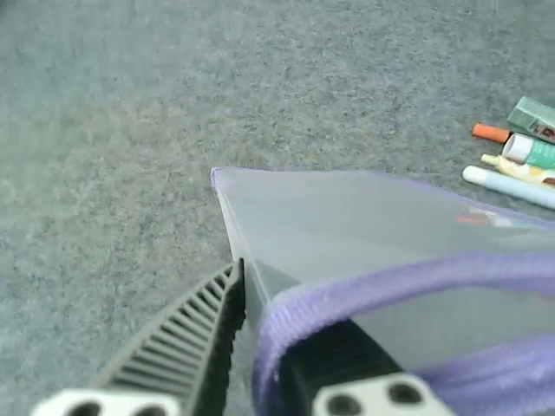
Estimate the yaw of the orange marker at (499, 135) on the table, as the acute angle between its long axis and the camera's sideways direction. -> 21°
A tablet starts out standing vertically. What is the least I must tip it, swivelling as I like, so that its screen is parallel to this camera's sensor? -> 60°
